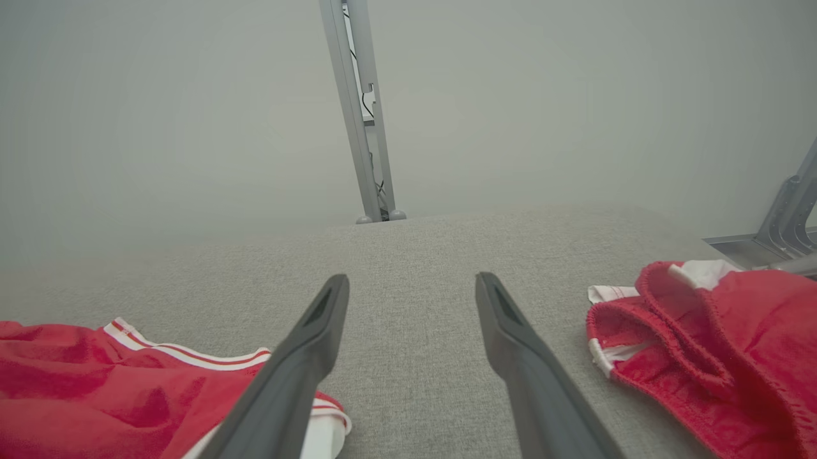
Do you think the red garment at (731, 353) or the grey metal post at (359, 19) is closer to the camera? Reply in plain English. Between the red garment at (731, 353) and the grey metal post at (359, 19), the one more in the foreground is the red garment.
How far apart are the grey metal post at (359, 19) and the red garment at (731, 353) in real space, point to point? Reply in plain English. Straight-line distance, the grey metal post at (359, 19) to the red garment at (731, 353): 0.644 meters.
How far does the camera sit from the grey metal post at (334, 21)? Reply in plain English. Seen from the camera, the grey metal post at (334, 21) lies at a depth of 0.533 meters.
